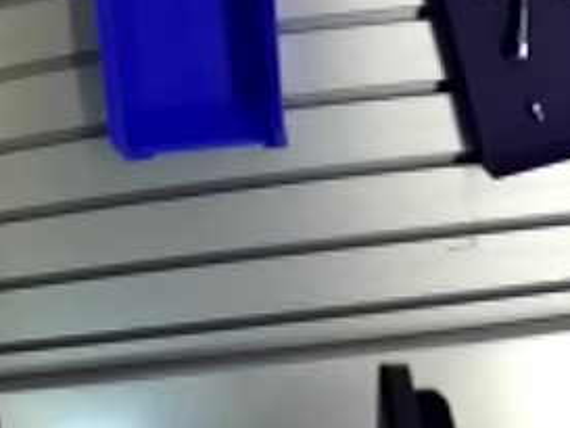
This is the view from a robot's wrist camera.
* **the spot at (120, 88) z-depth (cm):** 45.8
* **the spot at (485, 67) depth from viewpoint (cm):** 50.7
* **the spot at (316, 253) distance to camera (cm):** 55.2
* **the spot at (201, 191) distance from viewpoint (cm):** 54.6
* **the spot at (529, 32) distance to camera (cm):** 50.0
